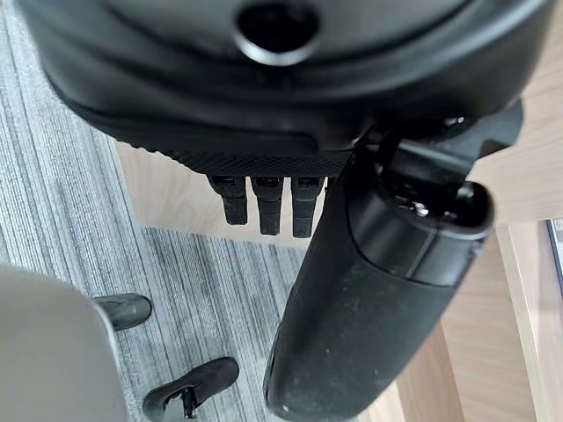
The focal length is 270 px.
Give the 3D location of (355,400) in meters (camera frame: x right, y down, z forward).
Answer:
(0.019, 0.054, 0.082)

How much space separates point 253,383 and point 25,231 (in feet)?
1.850

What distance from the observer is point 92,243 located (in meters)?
0.544

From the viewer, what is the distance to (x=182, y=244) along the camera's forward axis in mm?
600

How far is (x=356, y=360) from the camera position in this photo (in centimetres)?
7.5

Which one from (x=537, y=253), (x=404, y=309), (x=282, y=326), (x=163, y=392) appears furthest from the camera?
(x=163, y=392)

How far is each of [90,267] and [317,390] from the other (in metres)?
0.615

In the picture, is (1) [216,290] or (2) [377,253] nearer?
(2) [377,253]

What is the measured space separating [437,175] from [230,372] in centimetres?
65.8

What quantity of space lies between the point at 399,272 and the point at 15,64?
32.67 inches

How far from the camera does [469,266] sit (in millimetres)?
61

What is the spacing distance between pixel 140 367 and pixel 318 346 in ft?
2.021

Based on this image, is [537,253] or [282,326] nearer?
[282,326]

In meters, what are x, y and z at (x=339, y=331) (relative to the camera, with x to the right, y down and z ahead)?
(0.012, 0.029, 0.072)

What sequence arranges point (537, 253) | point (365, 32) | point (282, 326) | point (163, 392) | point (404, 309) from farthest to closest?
point (163, 392)
point (537, 253)
point (282, 326)
point (404, 309)
point (365, 32)

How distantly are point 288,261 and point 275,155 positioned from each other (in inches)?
25.43

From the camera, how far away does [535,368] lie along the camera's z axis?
1.083 ft

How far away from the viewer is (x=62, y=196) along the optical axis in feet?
1.767

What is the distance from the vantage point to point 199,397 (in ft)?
1.781

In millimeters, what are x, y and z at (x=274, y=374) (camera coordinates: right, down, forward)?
(-7, 52, 92)

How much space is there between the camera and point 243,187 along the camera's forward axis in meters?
0.132

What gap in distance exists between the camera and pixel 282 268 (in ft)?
2.272

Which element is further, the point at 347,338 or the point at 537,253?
the point at 537,253
